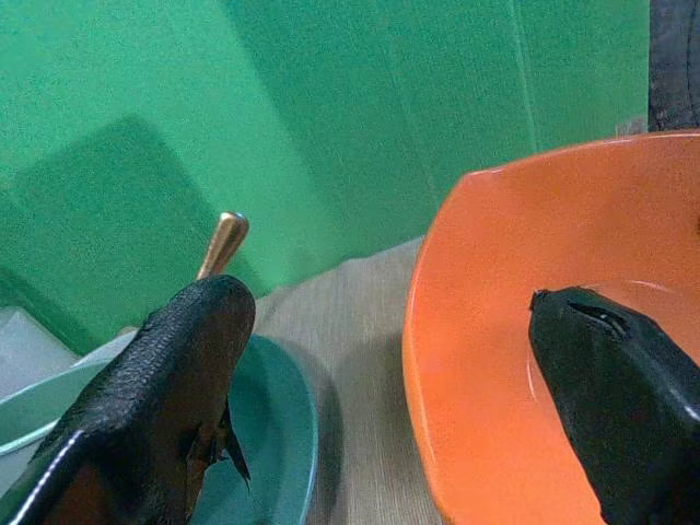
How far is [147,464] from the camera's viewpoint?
0.06 meters

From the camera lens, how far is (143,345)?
2.68 inches

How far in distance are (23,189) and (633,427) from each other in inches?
15.36

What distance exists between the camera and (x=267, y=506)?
212 millimetres

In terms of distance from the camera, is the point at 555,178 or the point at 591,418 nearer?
the point at 591,418

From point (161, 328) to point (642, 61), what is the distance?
0.36m

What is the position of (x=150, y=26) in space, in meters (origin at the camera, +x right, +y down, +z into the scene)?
(-0.125, -0.148, 0.274)

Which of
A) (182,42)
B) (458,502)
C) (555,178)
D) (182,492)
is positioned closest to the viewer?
(182,492)

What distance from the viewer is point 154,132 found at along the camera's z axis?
12.13 inches

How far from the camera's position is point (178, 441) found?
0.218 feet

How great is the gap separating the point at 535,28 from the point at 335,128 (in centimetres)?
14.7

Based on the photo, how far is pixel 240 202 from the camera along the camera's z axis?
339 mm

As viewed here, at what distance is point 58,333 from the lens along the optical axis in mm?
393

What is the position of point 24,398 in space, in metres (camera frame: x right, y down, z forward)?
(-0.183, 0.075, 0.247)

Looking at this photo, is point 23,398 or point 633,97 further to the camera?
point 633,97

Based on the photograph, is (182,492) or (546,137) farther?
(546,137)

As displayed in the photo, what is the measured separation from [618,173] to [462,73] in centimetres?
13.6

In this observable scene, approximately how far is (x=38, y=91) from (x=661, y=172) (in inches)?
14.38

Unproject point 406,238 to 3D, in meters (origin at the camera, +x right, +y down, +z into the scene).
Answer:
(0.045, -0.020, 0.365)

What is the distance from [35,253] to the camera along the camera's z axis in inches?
13.80

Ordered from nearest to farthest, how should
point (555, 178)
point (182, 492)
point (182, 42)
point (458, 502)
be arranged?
point (182, 492) < point (458, 502) < point (555, 178) < point (182, 42)

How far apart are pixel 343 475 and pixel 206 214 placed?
215 millimetres

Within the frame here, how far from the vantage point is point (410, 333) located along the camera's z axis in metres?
0.19
